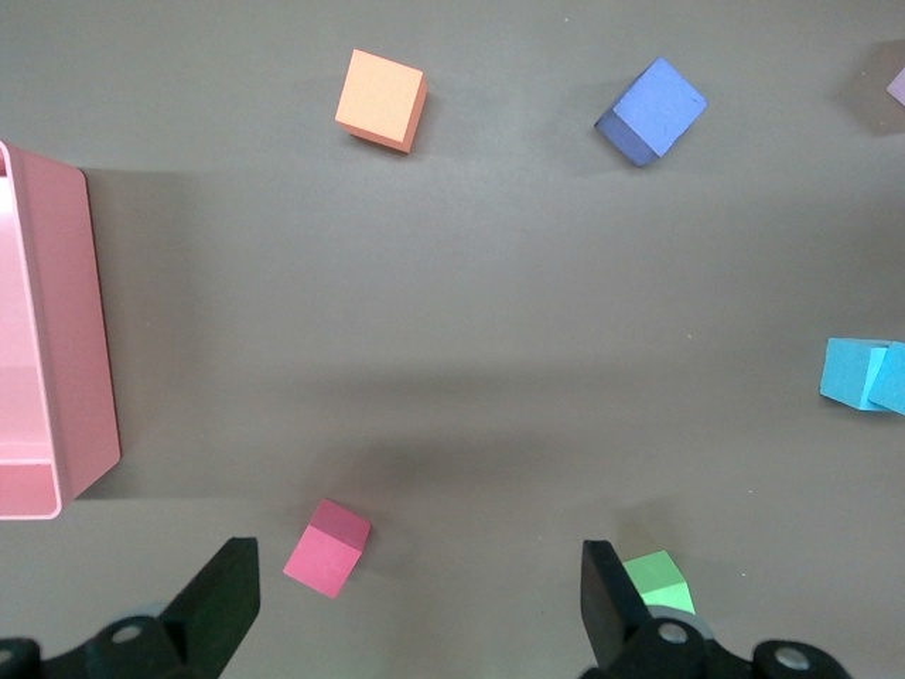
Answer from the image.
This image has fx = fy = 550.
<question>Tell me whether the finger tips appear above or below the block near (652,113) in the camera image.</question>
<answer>below</answer>
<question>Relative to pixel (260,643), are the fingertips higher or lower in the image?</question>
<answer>higher</answer>
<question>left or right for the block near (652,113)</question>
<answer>right</answer>
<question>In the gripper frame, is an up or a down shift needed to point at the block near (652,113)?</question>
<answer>up</answer>
